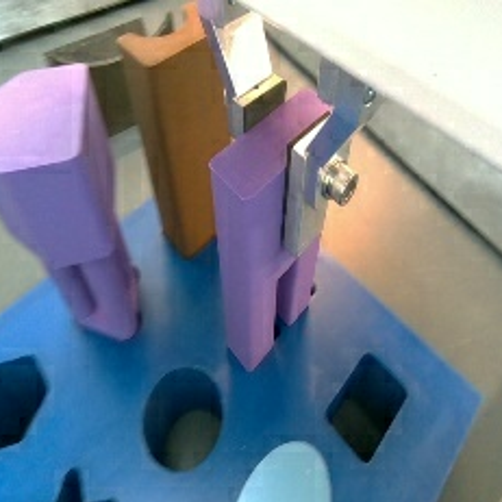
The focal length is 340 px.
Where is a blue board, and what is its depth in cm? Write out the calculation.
Pixel: (90, 420)
Edges: (44, 380), (461, 380)
Size in pixels = 461 - 44 = 417 px
True size ≈ 23.5 cm
Distance = focal length × true size / size in pixels = 340 × 23.5 / 417 = 19.2 cm
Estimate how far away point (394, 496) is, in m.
0.164
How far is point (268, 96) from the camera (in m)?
0.139
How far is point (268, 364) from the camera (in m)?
0.194
